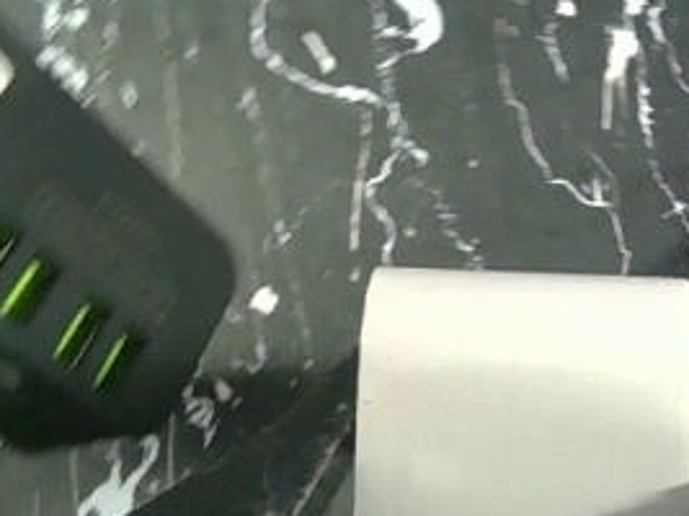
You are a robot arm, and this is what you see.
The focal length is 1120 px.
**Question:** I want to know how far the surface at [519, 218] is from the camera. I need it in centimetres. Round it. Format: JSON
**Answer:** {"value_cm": 32}

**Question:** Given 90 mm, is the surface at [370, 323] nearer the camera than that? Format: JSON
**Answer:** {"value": false}

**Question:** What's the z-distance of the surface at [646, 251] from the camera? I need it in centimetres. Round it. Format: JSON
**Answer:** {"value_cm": 35}

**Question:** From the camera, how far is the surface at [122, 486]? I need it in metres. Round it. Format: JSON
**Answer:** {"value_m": 0.26}

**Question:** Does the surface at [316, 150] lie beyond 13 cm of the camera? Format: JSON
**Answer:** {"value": true}

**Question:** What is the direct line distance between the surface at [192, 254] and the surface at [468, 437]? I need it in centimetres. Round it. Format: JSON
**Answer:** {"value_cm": 13}

